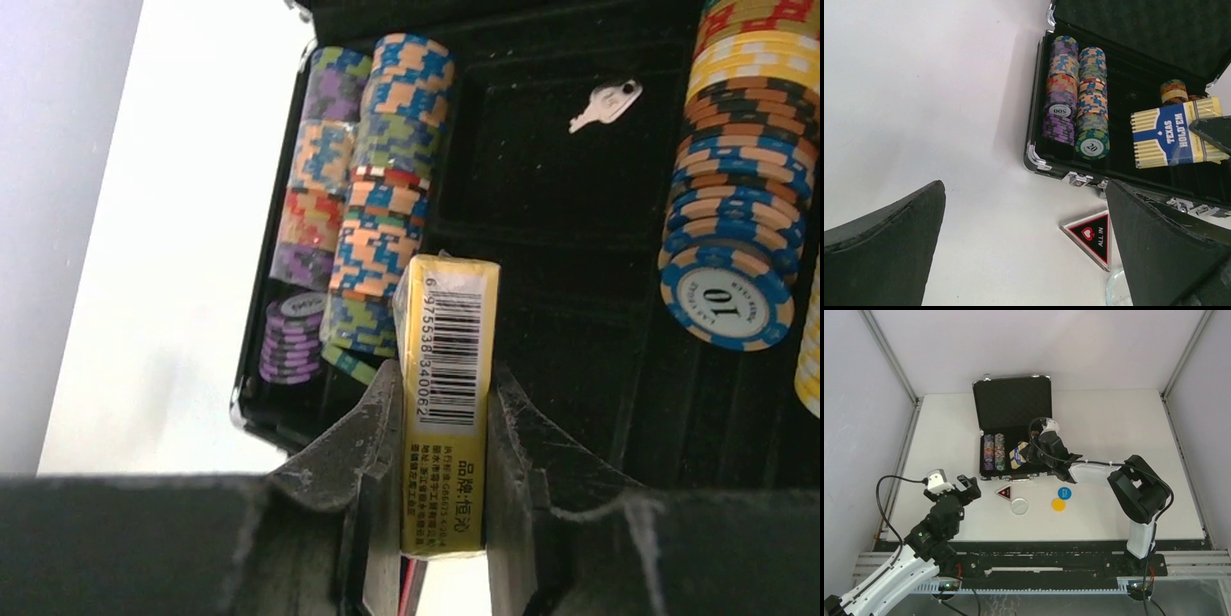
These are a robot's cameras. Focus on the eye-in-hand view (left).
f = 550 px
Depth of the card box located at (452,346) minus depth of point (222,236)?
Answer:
-26.9 centimeters, approximately.
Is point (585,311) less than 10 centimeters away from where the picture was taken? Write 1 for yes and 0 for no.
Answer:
0
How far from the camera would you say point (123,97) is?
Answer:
51.7 centimeters.
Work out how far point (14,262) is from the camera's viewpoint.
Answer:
It's 55.0 centimeters away.
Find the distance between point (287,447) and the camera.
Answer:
Roughly 26.1 centimeters from the viewpoint.
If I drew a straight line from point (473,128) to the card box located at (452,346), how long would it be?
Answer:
About 16.0 centimeters.
